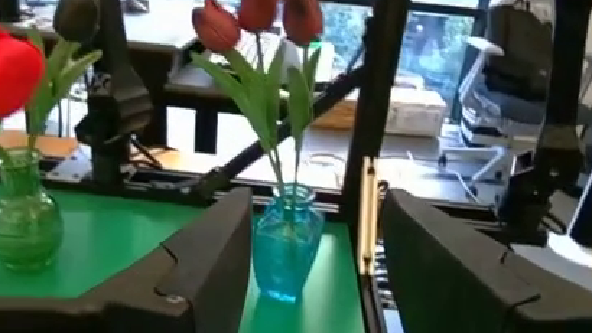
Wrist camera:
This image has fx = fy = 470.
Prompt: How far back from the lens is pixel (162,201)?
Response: 68.6 cm

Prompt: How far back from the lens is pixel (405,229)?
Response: 9.0 cm

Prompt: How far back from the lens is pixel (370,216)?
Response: 61.8 cm

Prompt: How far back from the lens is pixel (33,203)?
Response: 49.3 cm

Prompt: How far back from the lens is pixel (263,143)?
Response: 45.0 cm

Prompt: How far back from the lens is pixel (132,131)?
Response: 63.6 cm

